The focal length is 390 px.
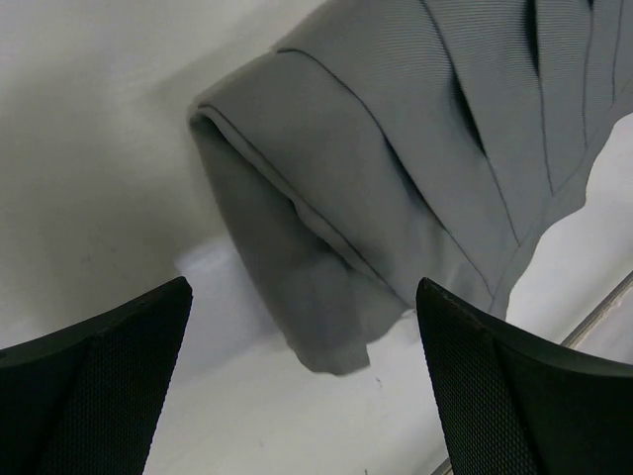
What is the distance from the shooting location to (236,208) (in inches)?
6.04

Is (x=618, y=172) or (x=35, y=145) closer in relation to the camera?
(x=35, y=145)

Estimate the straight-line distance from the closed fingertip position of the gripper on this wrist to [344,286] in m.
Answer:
0.041

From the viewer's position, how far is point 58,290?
0.433ft

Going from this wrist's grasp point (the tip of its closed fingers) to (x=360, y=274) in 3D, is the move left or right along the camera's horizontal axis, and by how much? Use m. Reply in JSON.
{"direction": "right", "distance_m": 0.028}

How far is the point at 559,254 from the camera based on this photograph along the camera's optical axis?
13.45 inches

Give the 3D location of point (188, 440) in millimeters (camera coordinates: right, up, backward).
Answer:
(-62, -96, -185)

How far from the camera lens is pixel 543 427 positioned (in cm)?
6.4

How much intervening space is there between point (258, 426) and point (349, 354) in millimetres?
64

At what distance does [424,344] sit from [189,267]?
0.094m

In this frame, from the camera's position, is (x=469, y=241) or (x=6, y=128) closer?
(x=6, y=128)

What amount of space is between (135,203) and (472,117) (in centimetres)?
16.3

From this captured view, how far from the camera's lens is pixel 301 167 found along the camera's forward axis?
0.151 meters

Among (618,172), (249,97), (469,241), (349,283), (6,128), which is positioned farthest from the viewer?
(618,172)

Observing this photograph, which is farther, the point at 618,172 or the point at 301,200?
the point at 618,172

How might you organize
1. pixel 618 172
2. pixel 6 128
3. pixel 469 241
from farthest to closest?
pixel 618 172 → pixel 469 241 → pixel 6 128

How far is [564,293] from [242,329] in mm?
343

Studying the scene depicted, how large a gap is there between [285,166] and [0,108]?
0.087m

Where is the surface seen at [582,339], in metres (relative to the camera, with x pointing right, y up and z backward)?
(0.305, -0.113, -0.441)

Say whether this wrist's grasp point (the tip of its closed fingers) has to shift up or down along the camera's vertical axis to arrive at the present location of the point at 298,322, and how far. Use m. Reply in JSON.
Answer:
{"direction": "down", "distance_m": 0.021}

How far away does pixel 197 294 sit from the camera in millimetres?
161

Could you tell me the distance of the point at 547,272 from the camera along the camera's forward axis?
0.340 m

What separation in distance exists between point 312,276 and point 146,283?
6.8 cm

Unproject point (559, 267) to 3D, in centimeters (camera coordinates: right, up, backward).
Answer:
(22.1, -2.4, -35.1)

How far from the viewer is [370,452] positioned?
280mm

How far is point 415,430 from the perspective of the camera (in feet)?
1.006

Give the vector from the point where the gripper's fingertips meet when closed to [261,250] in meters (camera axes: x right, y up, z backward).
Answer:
(-0.017, 0.013, -0.014)
